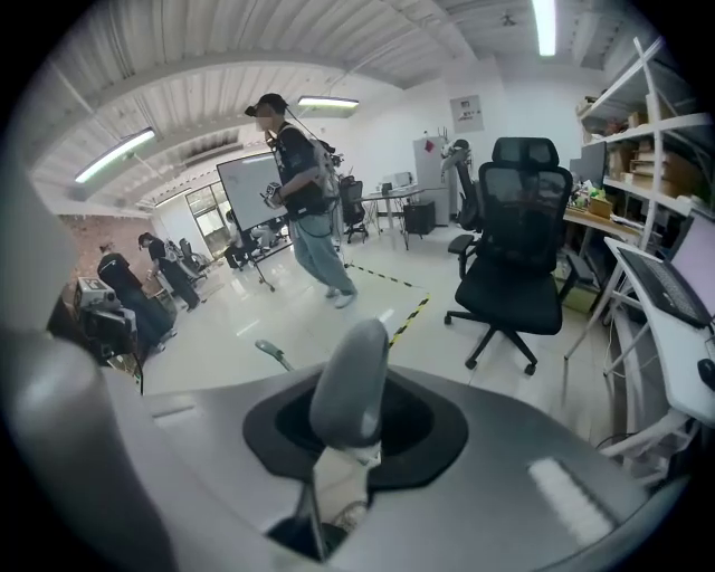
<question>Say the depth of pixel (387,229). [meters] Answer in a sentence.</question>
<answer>Measured from the camera, pixel (387,229) is 3.3 meters away.</answer>
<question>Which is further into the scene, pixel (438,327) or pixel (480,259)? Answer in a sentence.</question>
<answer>Of pixel (438,327) and pixel (480,259), the one with the larger depth is pixel (438,327).</answer>
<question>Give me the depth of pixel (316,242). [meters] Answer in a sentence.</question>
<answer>The distance between the camera and pixel (316,242) comes out to 1.2 meters.</answer>
